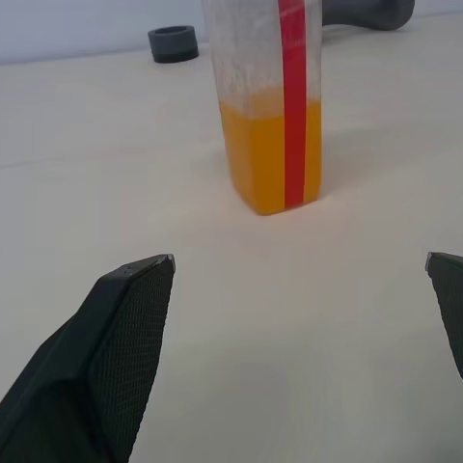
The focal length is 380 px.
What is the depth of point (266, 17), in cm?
16.3
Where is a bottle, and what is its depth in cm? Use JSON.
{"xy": [269, 102], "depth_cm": 18.6}
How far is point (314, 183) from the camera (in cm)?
22.2
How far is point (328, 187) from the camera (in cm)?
24.1
